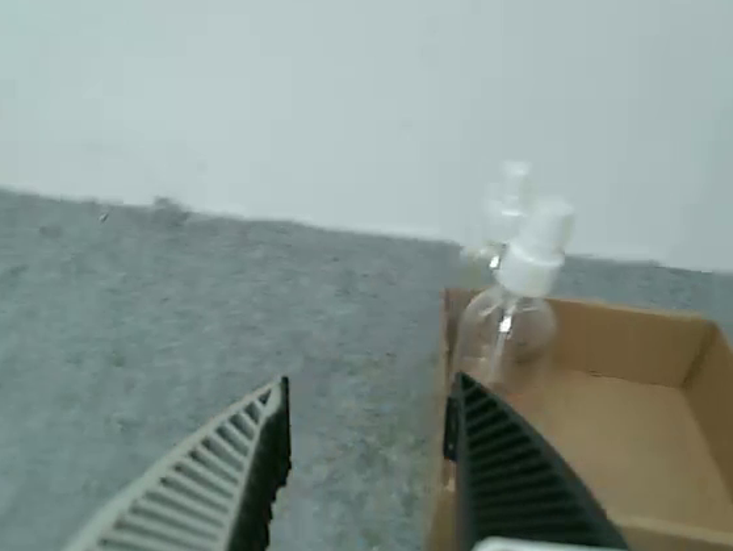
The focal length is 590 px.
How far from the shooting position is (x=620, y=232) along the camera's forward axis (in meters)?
0.502

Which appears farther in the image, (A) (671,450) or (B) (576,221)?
(B) (576,221)

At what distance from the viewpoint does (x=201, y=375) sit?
0.352 m

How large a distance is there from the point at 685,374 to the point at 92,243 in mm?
435

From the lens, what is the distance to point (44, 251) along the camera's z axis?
0.456m

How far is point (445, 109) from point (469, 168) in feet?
0.172

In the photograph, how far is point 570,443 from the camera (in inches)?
12.91

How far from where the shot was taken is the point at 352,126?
47.1 centimetres

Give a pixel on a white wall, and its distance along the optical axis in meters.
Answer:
(329,91), 0.458 meters

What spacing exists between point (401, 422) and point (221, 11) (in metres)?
0.316

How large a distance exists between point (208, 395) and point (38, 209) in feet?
0.943

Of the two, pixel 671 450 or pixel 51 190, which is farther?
pixel 51 190

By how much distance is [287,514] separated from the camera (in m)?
0.274

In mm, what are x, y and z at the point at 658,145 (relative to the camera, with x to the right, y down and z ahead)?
(223, -99, 462)

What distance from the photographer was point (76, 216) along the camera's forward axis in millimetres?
507

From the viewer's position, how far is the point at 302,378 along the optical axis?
0.358m

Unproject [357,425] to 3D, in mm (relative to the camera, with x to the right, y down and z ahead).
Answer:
(-5, 84, 328)
